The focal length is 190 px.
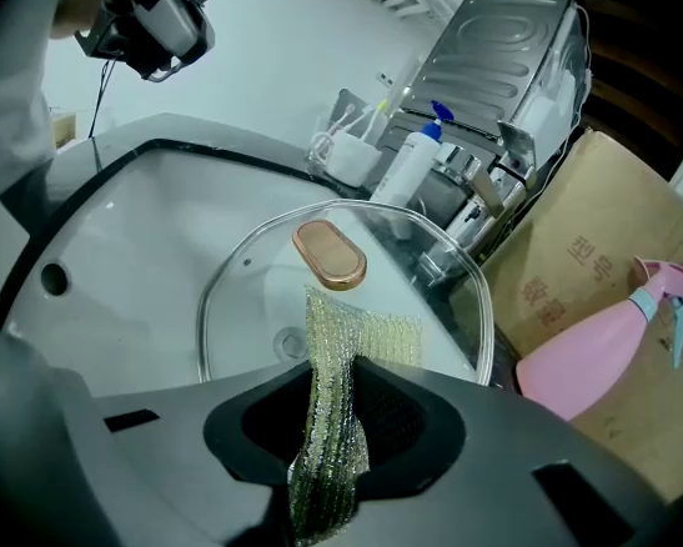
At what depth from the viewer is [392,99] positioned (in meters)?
1.67

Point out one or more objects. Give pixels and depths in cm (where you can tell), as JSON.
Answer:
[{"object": "knob", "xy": [330, 255], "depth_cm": 13.2}, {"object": "cardboard box", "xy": [583, 257]}, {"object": "glass", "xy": [252, 307]}, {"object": "pink spray bottle", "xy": [596, 350]}, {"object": "yellow-green cloth", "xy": [358, 335]}]

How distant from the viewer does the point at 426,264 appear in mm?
240

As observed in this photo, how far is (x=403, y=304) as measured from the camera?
19.1 centimetres

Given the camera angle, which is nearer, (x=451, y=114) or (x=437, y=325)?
(x=437, y=325)

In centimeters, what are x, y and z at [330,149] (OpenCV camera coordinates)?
(-2.3, -24.7, 33.2)

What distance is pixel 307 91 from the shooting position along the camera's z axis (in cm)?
137.0

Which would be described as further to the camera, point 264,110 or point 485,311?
point 264,110

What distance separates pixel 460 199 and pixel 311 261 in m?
0.54

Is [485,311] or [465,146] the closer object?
[485,311]

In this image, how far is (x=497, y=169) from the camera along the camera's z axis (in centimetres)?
16.3

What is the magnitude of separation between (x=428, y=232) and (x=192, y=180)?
337 mm

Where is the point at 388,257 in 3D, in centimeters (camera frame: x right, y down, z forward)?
(6.0, -1.9, 23.2)

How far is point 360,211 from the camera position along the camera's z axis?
0.28 m

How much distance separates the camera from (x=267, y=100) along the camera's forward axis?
130.9 centimetres

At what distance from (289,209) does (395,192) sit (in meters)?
0.17

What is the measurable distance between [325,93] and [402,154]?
2.01 meters

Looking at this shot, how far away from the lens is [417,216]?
0.24 metres
